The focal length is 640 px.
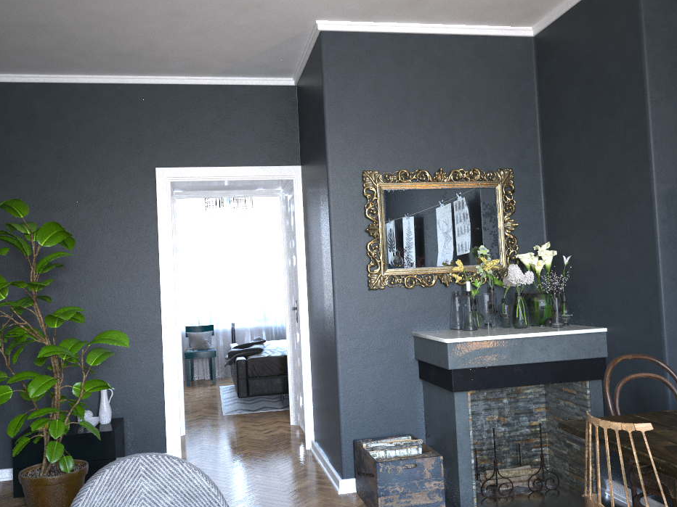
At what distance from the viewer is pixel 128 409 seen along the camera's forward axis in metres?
4.88

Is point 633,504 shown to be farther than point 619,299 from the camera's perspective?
No

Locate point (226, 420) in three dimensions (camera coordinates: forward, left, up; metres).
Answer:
(6.41, 1.12, -1.67)

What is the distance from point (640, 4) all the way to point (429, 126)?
55.2 inches

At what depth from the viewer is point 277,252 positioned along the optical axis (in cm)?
968

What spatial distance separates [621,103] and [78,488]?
12.4 ft

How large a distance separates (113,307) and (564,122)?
348 cm

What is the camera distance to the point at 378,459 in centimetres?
357

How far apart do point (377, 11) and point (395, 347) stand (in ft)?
6.98

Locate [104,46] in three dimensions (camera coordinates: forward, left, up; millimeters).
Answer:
(4370, 1589, 1409)

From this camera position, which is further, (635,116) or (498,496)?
(498,496)

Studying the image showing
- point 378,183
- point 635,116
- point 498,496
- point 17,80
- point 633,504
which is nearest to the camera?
point 633,504

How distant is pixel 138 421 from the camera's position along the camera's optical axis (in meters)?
4.89

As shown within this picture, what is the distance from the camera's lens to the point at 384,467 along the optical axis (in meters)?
3.49

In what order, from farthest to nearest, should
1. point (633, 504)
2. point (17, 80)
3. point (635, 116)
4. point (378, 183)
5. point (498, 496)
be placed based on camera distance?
point (17, 80)
point (378, 183)
point (498, 496)
point (635, 116)
point (633, 504)

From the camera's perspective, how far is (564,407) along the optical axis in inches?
160

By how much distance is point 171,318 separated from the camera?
4.95m

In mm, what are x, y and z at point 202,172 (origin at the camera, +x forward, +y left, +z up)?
(5053, 1069, 632)

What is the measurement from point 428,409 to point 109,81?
3.41 m

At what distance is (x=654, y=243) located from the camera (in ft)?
11.0

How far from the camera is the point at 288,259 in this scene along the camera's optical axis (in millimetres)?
6095

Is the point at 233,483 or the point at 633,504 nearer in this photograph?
the point at 633,504

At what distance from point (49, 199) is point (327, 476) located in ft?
9.52
